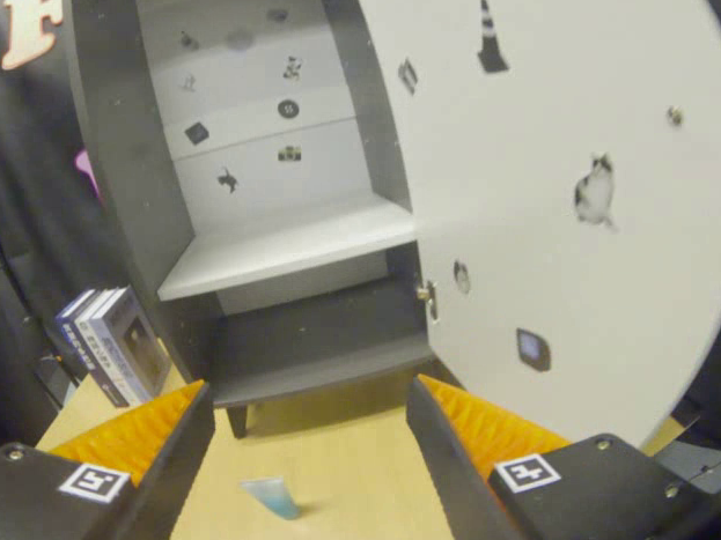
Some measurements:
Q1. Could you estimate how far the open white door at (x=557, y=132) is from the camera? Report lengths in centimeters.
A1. 20.3 cm.

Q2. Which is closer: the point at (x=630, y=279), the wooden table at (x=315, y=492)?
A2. The point at (x=630, y=279).

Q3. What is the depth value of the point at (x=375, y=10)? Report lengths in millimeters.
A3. 331 mm.

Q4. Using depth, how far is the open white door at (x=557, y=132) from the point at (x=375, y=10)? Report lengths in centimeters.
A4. 28.4 cm.

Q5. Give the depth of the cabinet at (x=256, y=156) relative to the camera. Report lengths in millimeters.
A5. 646 mm.

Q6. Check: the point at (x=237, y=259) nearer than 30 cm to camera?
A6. No.

